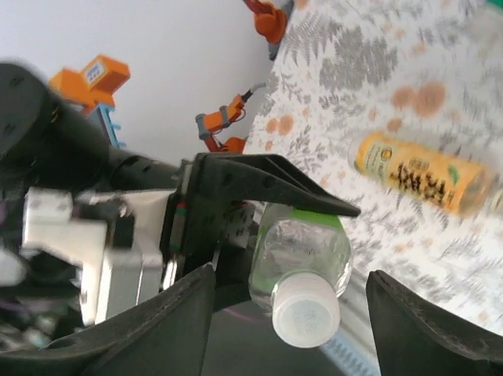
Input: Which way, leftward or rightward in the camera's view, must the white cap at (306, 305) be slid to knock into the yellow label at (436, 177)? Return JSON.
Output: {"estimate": "rightward"}
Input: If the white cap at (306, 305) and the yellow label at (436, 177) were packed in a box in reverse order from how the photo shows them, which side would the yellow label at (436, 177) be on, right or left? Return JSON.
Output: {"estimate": "left"}
